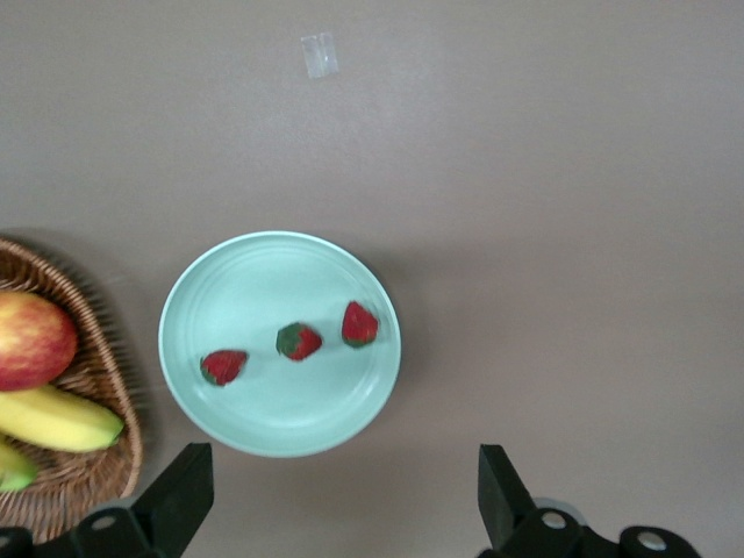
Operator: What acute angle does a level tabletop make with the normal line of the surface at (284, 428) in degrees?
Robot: 62
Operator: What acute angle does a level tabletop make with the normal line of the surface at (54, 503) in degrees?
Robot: 66
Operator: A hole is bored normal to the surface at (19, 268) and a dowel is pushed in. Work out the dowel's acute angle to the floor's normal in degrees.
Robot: 38
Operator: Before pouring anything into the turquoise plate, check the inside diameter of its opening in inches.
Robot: 8
